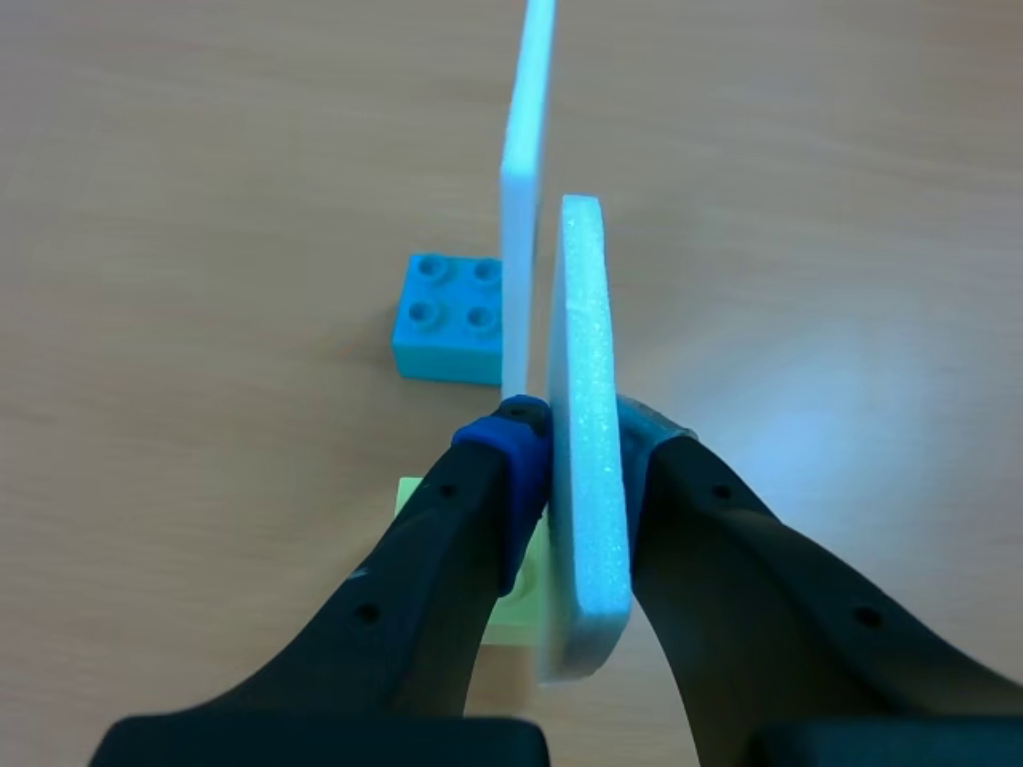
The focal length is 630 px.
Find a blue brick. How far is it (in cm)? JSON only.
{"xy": [445, 339], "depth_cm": 16.7}
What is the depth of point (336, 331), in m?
0.19
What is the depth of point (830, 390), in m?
0.19
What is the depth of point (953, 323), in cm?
20.3
